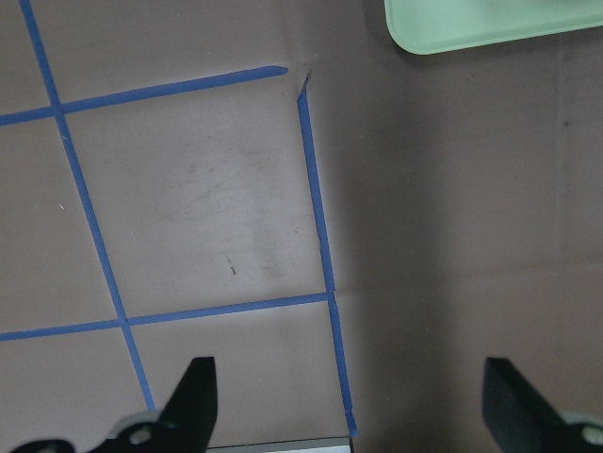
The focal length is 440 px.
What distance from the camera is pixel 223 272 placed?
0.477 m

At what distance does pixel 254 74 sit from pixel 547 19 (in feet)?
0.877

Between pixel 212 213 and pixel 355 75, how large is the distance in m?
0.199

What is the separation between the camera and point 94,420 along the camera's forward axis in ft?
1.791

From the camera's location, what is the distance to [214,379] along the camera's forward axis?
0.145 metres

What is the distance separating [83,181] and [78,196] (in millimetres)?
18

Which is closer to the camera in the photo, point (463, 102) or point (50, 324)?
point (463, 102)

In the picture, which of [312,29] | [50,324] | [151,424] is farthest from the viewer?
[50,324]

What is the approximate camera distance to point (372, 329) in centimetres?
49.0

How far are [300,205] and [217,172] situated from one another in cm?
9.1

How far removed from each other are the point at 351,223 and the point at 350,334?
13.1 centimetres

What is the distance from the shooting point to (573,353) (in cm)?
48.8

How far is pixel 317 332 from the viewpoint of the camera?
494mm

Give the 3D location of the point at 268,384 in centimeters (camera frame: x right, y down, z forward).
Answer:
(-4.1, 18.5, 51.8)

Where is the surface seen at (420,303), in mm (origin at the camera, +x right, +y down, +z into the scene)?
(128, 82, 478)

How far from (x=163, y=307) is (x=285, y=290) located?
0.141 m

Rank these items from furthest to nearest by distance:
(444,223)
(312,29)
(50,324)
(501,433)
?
(50,324), (444,223), (312,29), (501,433)

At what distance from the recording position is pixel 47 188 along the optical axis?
1.502ft

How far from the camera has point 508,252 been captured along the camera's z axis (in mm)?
455

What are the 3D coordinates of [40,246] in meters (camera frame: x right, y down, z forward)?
(-0.288, 0.020, 0.478)

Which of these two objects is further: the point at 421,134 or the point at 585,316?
the point at 585,316

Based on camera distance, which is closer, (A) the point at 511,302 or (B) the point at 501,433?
(B) the point at 501,433

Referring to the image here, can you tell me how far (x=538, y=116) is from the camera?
0.413 m
